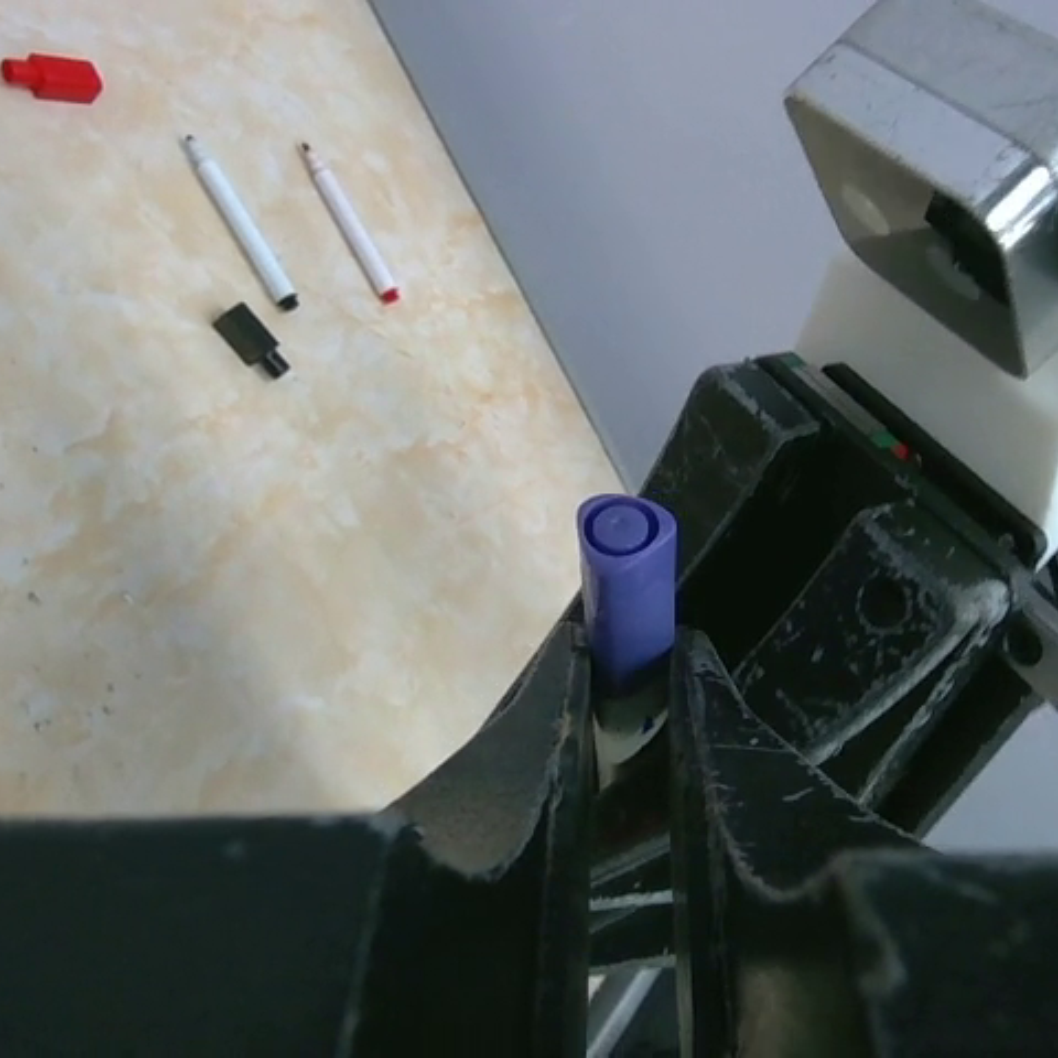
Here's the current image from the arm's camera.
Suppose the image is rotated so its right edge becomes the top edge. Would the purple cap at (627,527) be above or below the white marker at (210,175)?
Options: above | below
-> above
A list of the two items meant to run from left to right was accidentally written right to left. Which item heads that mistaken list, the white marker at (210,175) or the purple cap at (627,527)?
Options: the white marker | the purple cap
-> the purple cap
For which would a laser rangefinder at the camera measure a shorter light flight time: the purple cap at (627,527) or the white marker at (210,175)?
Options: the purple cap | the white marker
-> the purple cap
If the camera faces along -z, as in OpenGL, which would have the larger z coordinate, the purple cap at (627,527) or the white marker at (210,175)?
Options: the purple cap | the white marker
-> the purple cap
